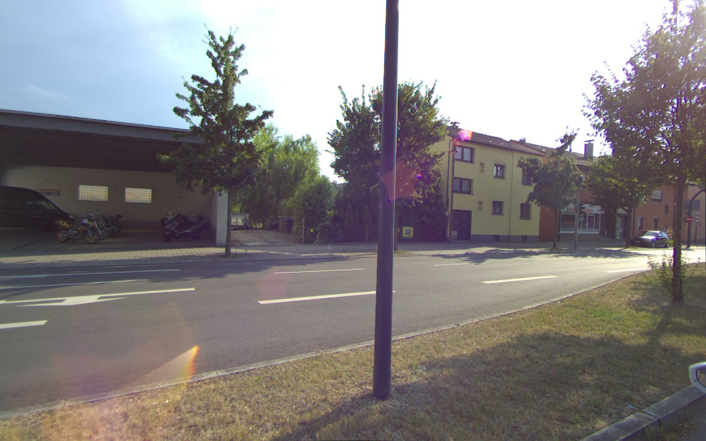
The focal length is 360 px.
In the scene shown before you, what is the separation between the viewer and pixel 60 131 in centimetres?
1753

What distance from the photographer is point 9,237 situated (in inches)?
666

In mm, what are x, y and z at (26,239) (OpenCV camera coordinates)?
(-15176, 721, 16681)

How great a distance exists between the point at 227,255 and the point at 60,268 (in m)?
4.94

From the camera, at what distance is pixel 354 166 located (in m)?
16.7

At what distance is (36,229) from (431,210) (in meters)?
25.1

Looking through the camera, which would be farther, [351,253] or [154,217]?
[154,217]

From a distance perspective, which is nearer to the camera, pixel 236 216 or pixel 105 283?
pixel 105 283

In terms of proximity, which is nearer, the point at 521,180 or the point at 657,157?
the point at 657,157

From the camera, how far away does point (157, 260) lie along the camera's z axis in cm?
1199

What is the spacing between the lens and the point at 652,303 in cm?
642

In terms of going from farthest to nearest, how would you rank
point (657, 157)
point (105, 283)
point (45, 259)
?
point (45, 259)
point (105, 283)
point (657, 157)

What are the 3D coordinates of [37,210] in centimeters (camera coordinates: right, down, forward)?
(-1990, -80, 2263)

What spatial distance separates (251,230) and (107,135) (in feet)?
29.0

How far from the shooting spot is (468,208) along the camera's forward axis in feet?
87.8

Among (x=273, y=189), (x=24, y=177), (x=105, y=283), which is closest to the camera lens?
(x=105, y=283)

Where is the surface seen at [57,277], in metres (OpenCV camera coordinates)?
(-6.95, 1.22, 8.45)

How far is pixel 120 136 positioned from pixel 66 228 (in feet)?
16.9

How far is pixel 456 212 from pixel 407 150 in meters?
11.0

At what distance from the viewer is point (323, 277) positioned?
30.3 ft

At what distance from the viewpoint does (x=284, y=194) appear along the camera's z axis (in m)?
29.5

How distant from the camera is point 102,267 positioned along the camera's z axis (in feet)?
33.3

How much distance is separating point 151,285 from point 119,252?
712 cm
